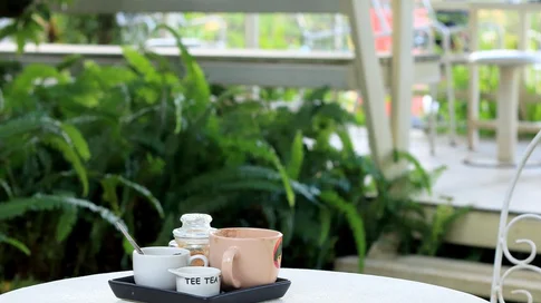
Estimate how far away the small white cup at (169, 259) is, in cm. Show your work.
Edge pixels: (132, 260), (208, 264)
Real span ≈ 10.2 cm
Span in the image = √((208 - 132)² + (264 - 260)²) = 76 px
Focal length ≈ 1050 px
Distance = focal length · real span / span in the image = 1050 · 10.2 / 76 = 140.9 cm
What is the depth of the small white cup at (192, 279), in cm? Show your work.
Edge pixels: (170, 271), (221, 273)
Real span ≈ 6.6 cm
Span in the image = √((221 - 170)² + (273 - 271)²) = 51 px
Distance = focal length · real span / span in the image = 1050 · 6.6 / 51 = 135.9 cm
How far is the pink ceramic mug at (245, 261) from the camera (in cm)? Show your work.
Edge pixels: (208, 257), (281, 257)
Real span ≈ 9.9 cm
Span in the image = 281 - 208 = 73 px
Distance = focal length · real span / span in the image = 1050 · 9.9 / 73 = 142.4 cm
